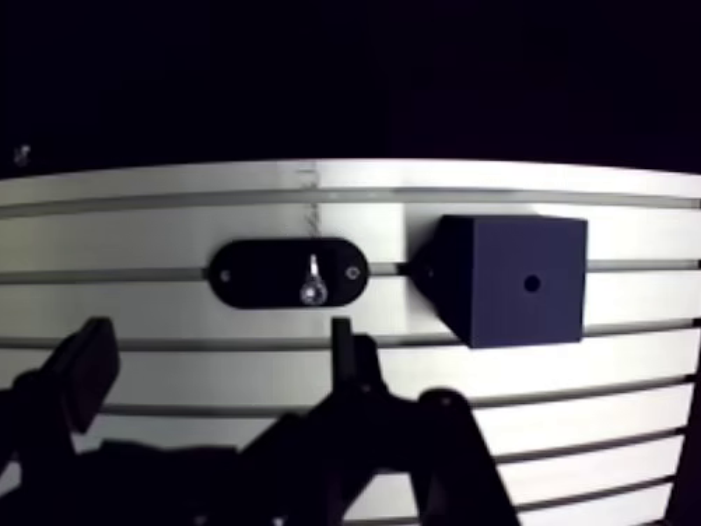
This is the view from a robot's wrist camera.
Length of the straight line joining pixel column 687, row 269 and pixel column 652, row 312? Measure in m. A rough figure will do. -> Approximately 0.05 m.
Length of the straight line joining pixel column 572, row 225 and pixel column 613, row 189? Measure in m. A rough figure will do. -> Approximately 0.10 m.
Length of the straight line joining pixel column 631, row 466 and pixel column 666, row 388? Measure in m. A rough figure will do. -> Approximately 0.08 m.
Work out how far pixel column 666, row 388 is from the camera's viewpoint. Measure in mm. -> Approximately 393 mm.
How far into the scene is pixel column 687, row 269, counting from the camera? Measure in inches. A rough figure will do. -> Approximately 15 in.
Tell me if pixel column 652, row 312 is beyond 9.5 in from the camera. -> Yes.
